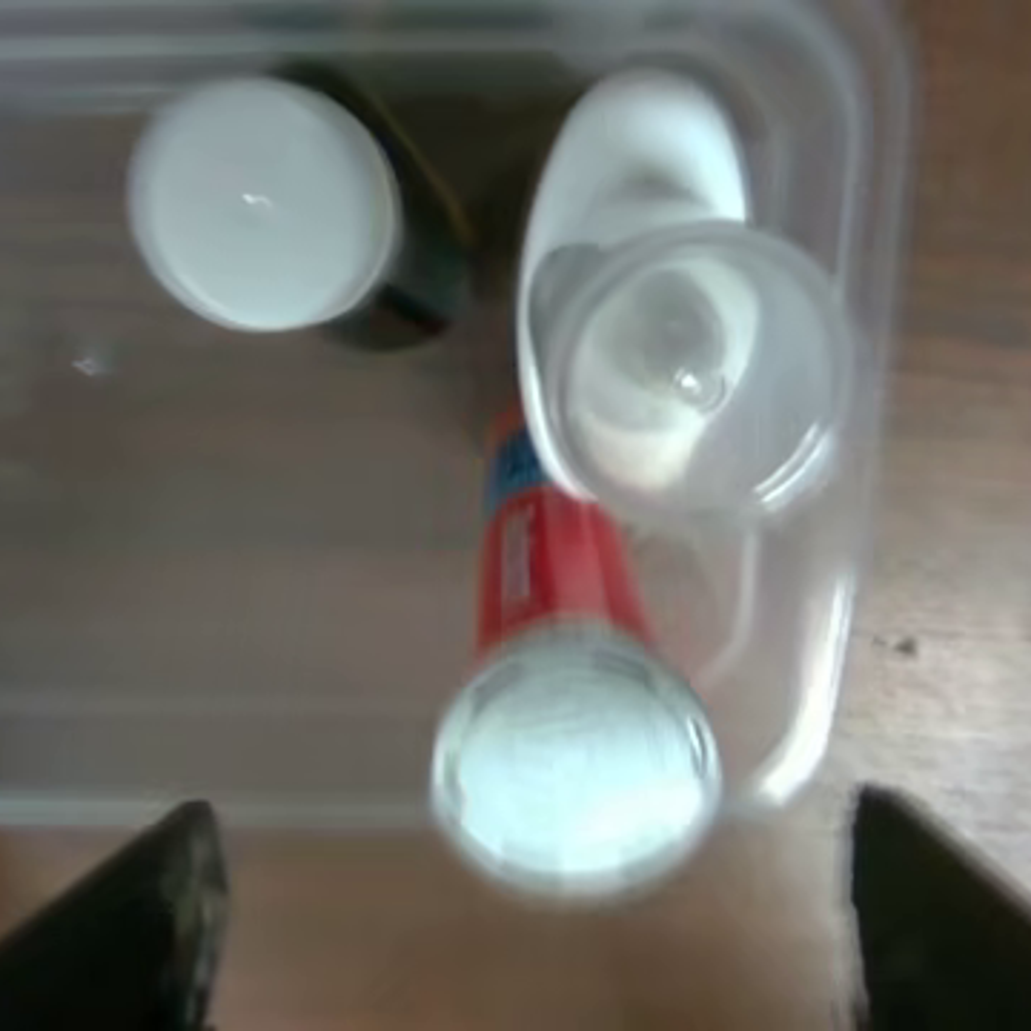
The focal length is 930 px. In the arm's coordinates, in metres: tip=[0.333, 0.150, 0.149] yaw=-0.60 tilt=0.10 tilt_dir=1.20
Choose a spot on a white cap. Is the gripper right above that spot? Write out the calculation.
White cap: pixel (262, 173)
Spot straight below the gripper: (500, 771)
Offset right in the image ≈ -0.029 m
Offset up in the image ≈ 0.067 m
Image right, in the arm's axes = (cos(yaw), sin(yaw)) = (cos(-0.60), sin(-0.60)) = (0.825, -0.565)
Image up, in the arm's axes = (-sin(yaw), cos(yaw)) = (0.565, 0.825)
Move = offset right * image right + offset up * image up = -0.029 * (0.825, -0.565) + 0.067 * (0.565, 0.825) = (0.014, 0.072) m
Target = tip + move = (0.333, 0.150) + (0.014, 0.072) = (0.347, 0.222) m
Length of the move = sqrt(0.014^2 + 0.072^2) = 0.073 m
Lined up (within 0.02 m)? 0.073 >= 0.02, so no
